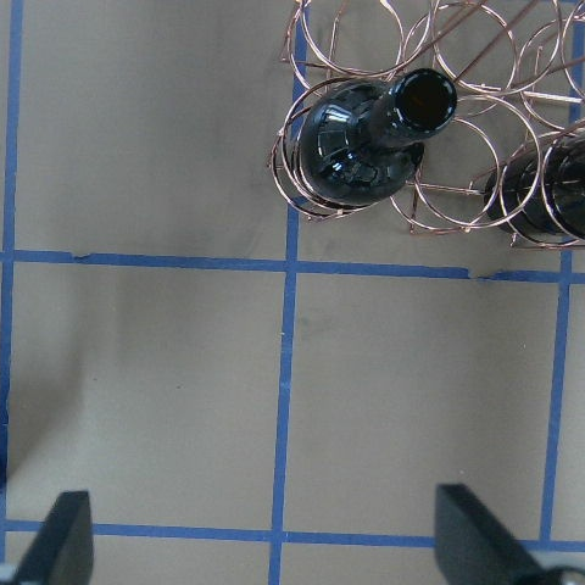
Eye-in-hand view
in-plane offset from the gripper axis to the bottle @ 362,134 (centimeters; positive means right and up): (6.2, 12.3)
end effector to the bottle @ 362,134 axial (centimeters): 14.5
